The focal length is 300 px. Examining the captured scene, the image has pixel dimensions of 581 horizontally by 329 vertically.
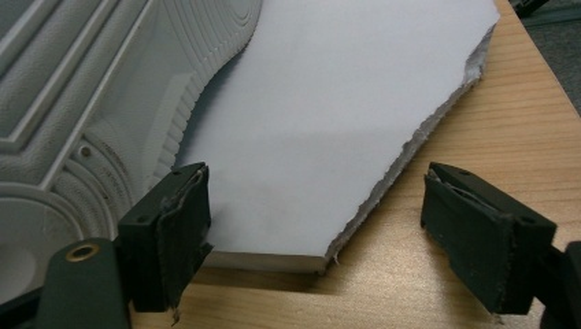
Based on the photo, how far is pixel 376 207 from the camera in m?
0.112

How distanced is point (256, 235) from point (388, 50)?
0.332 ft

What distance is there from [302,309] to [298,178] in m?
0.044

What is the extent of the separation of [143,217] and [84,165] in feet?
0.106

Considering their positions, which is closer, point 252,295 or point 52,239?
point 52,239

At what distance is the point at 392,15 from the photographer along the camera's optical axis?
150mm

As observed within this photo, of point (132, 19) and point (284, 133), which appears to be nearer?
point (132, 19)

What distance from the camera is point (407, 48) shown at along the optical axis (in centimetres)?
13.2

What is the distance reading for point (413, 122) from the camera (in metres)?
0.108

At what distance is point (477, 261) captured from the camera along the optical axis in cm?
6.8

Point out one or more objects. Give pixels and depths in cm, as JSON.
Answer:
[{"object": "mat", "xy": [329, 129], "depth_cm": 11.8}]

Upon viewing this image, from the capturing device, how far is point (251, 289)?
0.107m

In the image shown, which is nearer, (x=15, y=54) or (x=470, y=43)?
(x=15, y=54)

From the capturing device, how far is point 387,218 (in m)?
0.109

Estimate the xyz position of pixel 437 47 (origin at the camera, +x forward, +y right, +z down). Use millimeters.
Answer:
(127, 64, -51)

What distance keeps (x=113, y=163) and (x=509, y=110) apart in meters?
0.149

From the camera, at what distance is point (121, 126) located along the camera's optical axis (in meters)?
0.093

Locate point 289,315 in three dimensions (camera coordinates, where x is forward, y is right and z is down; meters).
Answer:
(0.099, 0.000, 0.050)
